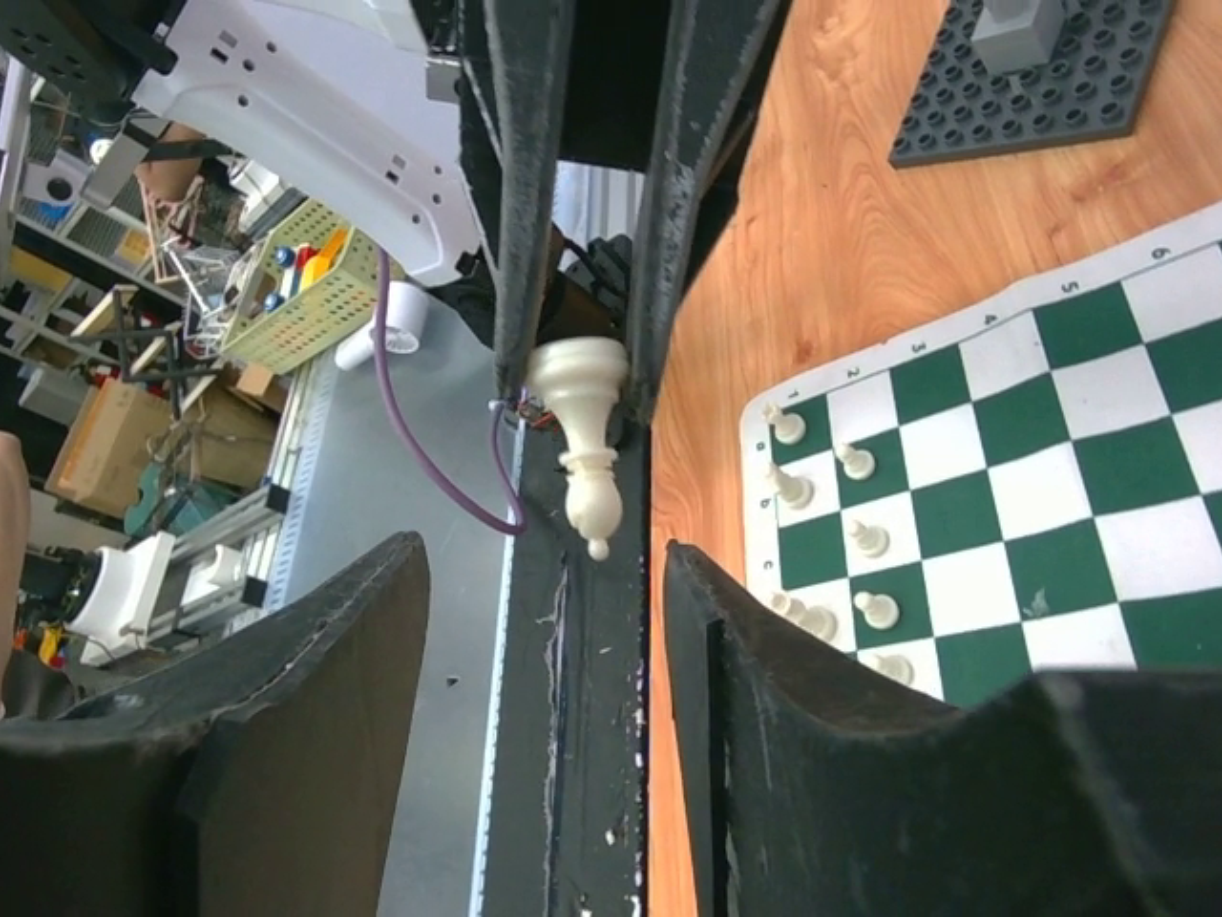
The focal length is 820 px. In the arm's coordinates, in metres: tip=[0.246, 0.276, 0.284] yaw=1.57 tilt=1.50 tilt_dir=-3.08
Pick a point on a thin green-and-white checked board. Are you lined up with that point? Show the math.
Thin green-and-white checked board: at (1127, 428)
Going straight down, the gripper lands at: (1012, 795)
Error right in the image ≈ 0.086 m
Error up in the image ≈ 0.134 m
Image right, in the arm's axes = (cos(yaw), sin(yaw)) = (cos(1.57), sin(1.57)) = (0.001, 1.000)
Image up, in the arm's axes = (-sin(yaw), cos(yaw)) = (-1.000, 0.001)
Move = error right × image right + error up × image up = 0.086 × (0.001, 1.000) + 0.134 × (-1.000, 0.001) = (-0.134, 0.086) m
New position = tip + move = (0.246, 0.276) + (-0.134, 0.086) = (0.112, 0.362) m
Length of the move = √((-0.134)² + 0.086²) = 0.159 m
Lined up (within 0.02 m)? 0.159 ≥ 0.02, so no
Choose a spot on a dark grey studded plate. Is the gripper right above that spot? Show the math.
Dark grey studded plate: at (1064, 104)
Going straight down, the gripper lands at: (1012, 795)
Error right in the image ≈ 0.122 m
Error up in the image ≈ 0.318 m
Image right, in the arm's axes = (cos(yaw), sin(yaw)) = (cos(1.57), sin(1.57)) = (0.001, 1.000)
Image up, in the arm's axes = (-sin(yaw), cos(yaw)) = (-1.000, 0.001)
Move = error right × image right + error up × image up = 0.122 × (0.001, 1.000) + 0.318 × (-1.000, 0.001) = (-0.318, 0.122) m
New position = tip + move = (0.246, 0.276) + (-0.318, 0.122) = (-0.072, 0.398) m
Length of the move = √((-0.318)² + 0.122²) = 0.341 m
Lined up (within 0.02 m)? 0.341 ≥ 0.02, so no
